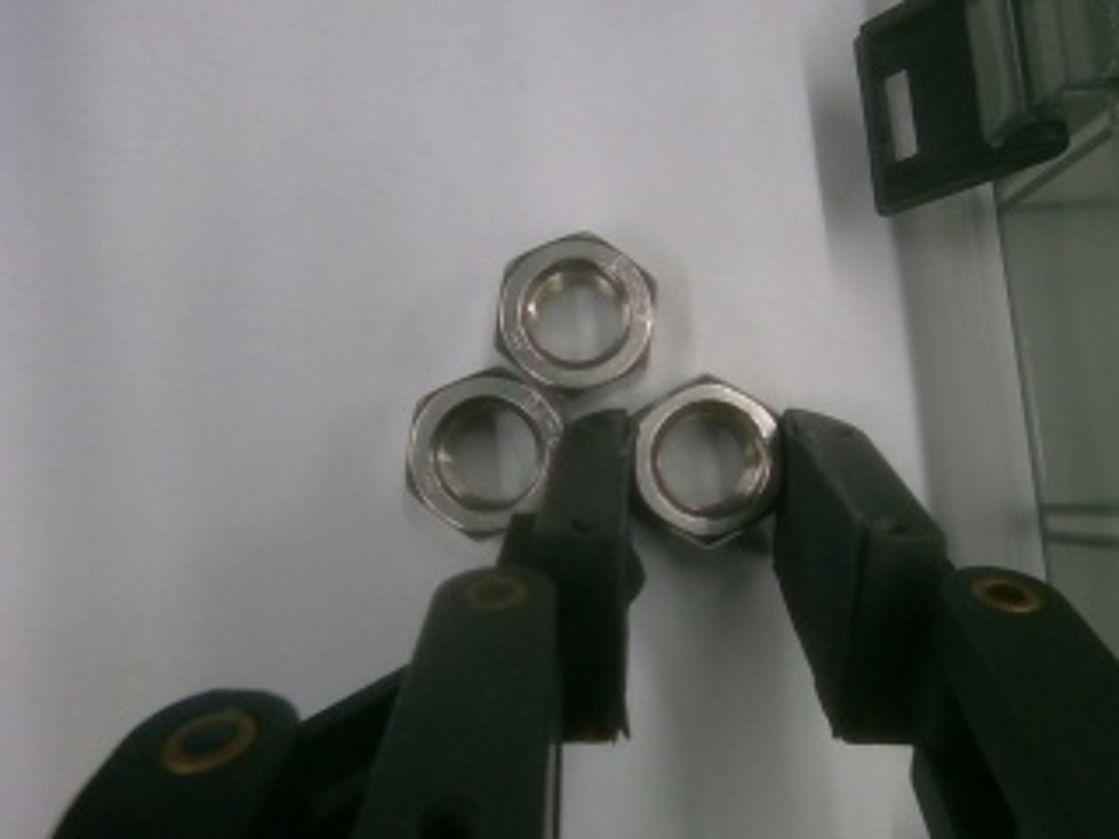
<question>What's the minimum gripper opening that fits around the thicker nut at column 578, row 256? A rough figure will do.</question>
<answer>The physical width of the thicker nut at column 578, row 256 comes out to 2 cm.</answer>
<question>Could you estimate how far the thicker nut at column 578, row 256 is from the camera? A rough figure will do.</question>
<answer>The thicker nut at column 578, row 256 is at a depth of 10 cm.</answer>
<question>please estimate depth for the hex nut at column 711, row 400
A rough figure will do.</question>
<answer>The hex nut at column 711, row 400 has a depth from the camera of 9 cm.</answer>
